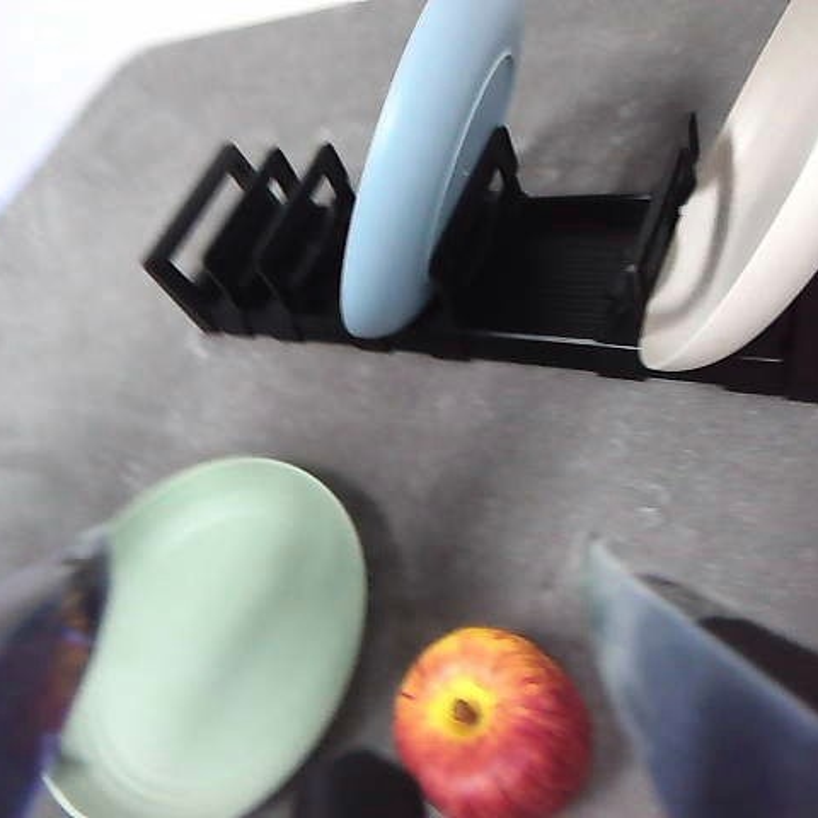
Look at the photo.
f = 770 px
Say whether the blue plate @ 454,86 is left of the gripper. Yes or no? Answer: No
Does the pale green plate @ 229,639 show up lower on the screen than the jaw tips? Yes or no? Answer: Yes
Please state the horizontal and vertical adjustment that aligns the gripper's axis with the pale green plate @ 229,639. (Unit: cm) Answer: 6.2 cm to the left, 19.1 cm down
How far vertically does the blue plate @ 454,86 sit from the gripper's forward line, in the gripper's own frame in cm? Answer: 8.1 cm up
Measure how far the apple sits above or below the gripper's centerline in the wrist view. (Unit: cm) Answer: 12.9 cm down
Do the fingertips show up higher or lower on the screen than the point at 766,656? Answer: Higher
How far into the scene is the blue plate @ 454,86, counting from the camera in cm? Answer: Approx. 31.6 cm
